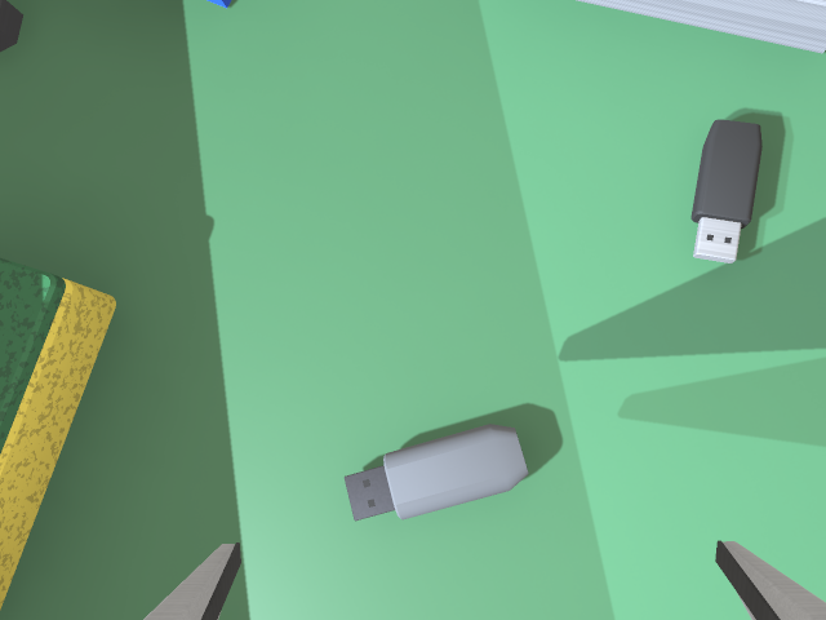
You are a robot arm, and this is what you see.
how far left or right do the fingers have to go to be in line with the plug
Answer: right 2.8 inches
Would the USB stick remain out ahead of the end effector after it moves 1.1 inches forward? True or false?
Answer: true
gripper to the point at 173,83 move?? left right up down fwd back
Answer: left 3.7 inches / up 3.8 inches / forward 4.7 inches
